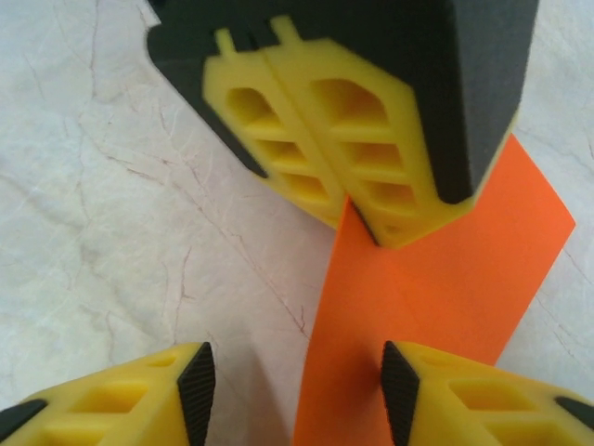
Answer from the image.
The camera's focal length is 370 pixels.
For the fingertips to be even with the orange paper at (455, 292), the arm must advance 1.4 in.
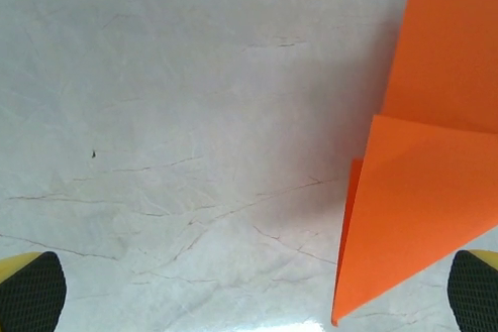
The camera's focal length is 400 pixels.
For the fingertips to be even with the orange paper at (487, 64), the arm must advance 4.4 in.
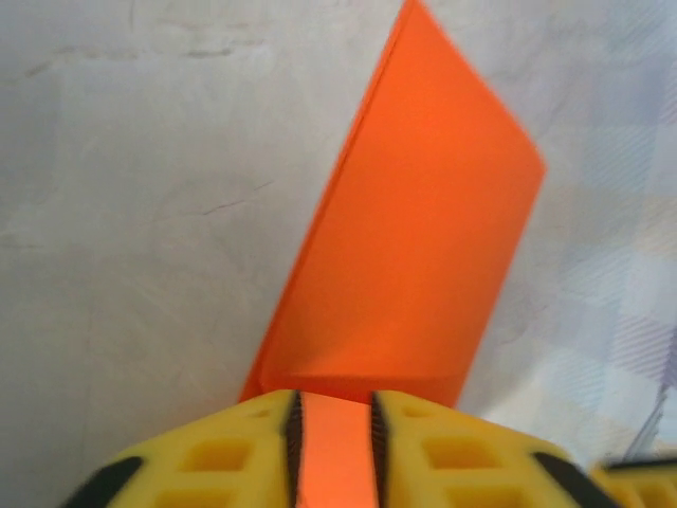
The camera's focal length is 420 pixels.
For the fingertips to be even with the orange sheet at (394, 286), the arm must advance 1.4 in.
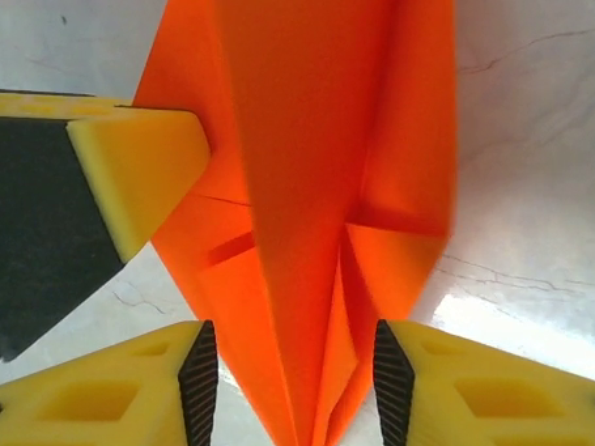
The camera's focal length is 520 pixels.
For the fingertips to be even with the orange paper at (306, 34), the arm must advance 1.5 in.
